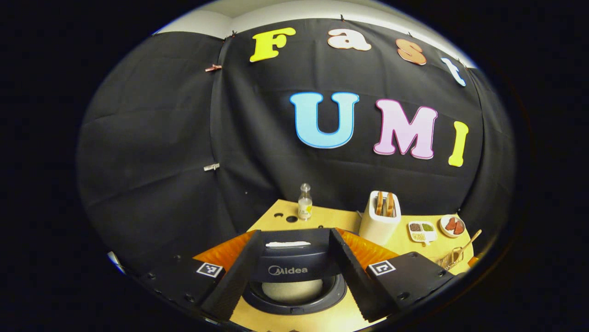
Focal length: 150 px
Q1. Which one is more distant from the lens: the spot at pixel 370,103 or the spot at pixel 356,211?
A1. spot at pixel 356,211

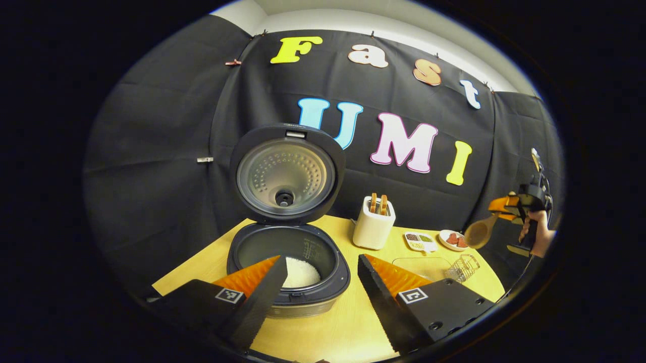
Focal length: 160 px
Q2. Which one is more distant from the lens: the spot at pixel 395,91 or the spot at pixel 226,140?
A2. spot at pixel 226,140

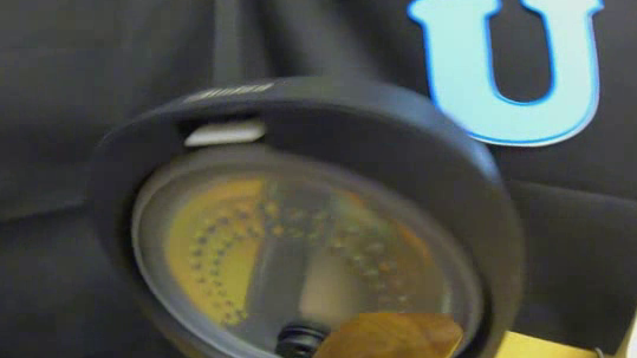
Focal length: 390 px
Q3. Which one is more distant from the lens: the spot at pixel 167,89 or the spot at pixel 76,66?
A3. spot at pixel 167,89

